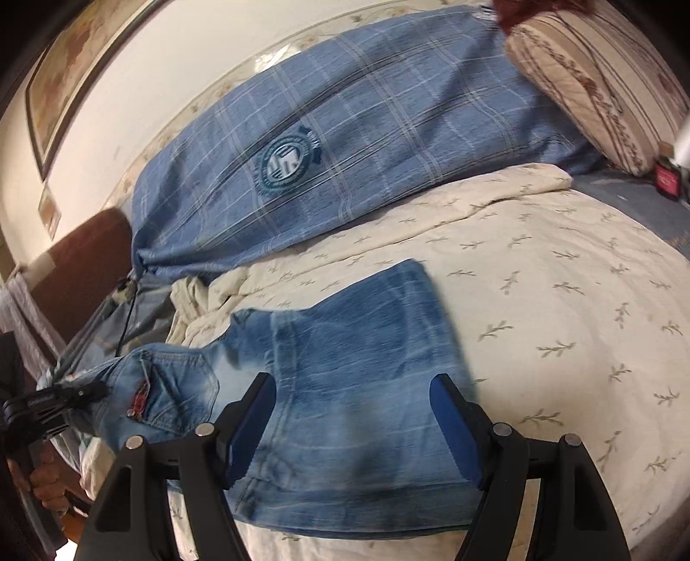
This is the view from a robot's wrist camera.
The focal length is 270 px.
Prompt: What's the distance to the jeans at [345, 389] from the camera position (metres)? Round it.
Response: Around 0.18 metres

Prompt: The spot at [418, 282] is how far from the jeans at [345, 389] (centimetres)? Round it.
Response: Around 10 centimetres

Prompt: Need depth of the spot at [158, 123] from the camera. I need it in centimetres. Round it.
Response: Around 61 centimetres

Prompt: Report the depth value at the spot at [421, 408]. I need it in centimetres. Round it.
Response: Around 14 centimetres

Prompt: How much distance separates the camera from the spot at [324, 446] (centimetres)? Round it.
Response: Around 15 centimetres

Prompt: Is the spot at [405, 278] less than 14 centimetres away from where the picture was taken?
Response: No

